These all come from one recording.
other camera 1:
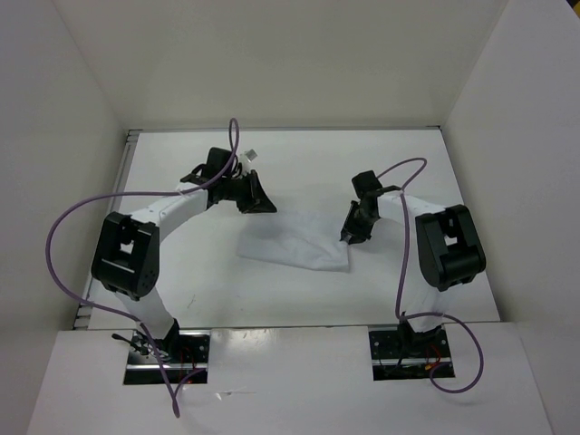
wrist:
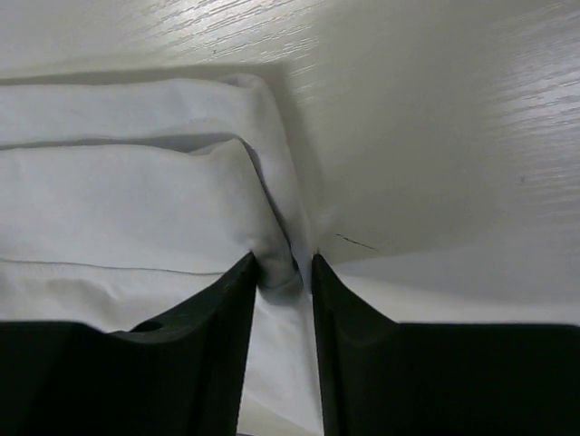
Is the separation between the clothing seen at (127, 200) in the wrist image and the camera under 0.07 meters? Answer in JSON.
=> {"result": false}
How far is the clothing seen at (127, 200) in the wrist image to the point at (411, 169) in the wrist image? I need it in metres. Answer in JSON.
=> {"result_m": 0.117}
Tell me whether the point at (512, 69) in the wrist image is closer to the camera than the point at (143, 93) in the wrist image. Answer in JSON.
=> {"result": true}
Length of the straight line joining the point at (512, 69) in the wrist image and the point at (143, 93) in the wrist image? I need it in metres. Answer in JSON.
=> {"result_m": 0.108}
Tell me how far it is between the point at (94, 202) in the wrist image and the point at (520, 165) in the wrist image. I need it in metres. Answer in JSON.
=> {"result_m": 0.166}
